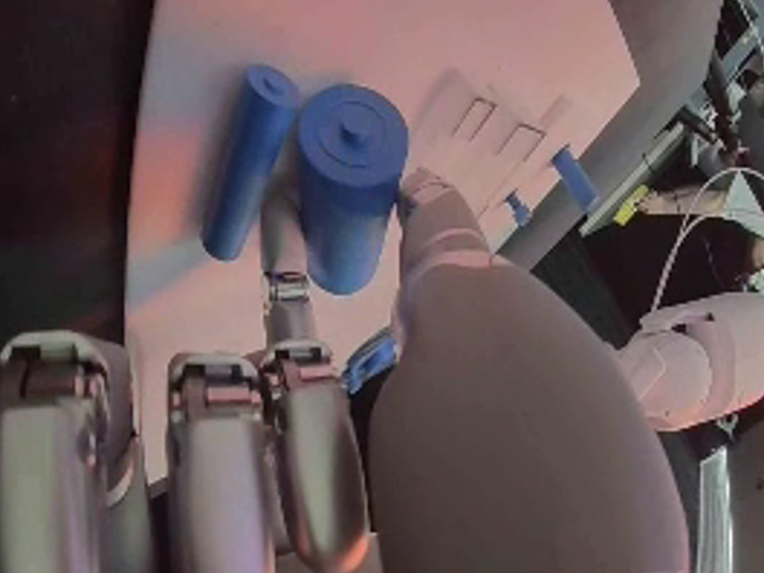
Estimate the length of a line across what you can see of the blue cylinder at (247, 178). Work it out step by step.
Real size: about 4.9 cm
Edges: (226, 258), (277, 71)
Apparent size = sqrt((277 - 226)^2 + (258 - 71)^2) = 194 px
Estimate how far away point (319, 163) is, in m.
0.106
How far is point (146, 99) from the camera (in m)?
0.079
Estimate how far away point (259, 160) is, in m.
0.096
